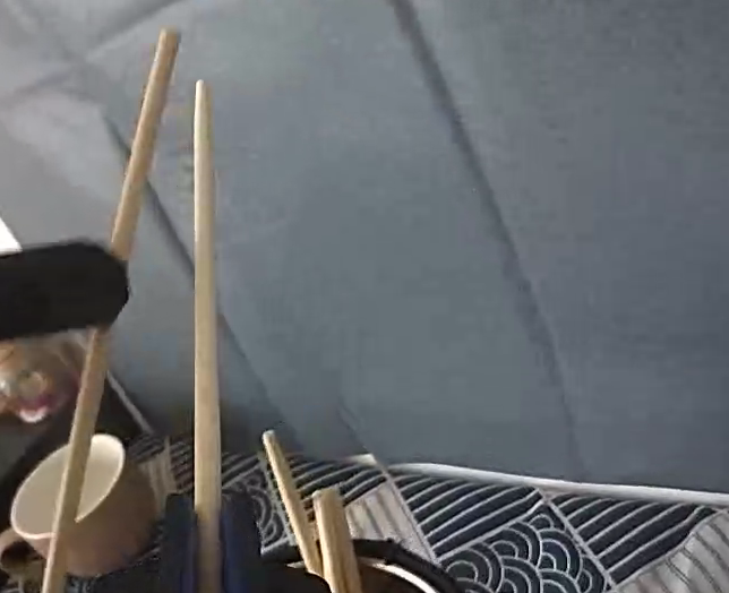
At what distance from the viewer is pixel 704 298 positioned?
264 millimetres

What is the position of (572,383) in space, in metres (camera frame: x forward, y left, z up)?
(0.330, -0.103, -0.040)

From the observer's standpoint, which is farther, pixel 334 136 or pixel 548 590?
pixel 548 590

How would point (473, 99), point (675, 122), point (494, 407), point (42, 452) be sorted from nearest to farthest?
1. point (675, 122)
2. point (473, 99)
3. point (494, 407)
4. point (42, 452)

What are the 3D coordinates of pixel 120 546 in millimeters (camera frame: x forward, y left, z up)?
(436, 163, -173)

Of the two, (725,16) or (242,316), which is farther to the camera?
(242,316)

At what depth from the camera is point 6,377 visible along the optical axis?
52.1 centimetres

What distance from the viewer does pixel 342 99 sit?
28.2 cm

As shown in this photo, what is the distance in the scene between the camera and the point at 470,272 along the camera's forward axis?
31.4cm

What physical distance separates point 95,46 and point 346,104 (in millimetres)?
140

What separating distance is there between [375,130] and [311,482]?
26.6 centimetres

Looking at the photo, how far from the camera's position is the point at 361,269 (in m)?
0.344

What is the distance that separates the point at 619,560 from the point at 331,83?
271mm

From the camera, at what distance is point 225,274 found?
1.306 ft

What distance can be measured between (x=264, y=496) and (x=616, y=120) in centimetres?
34.5

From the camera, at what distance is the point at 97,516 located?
417mm

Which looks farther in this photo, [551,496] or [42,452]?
[42,452]

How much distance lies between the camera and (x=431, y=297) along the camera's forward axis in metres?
0.335

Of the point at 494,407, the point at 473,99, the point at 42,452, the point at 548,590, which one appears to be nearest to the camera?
the point at 473,99

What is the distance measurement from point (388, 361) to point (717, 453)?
18.6 cm

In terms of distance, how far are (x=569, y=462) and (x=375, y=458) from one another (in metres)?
0.139

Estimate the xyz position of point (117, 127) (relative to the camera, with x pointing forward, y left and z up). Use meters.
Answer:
(0.355, 0.131, 0.094)

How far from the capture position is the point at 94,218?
1.384 feet
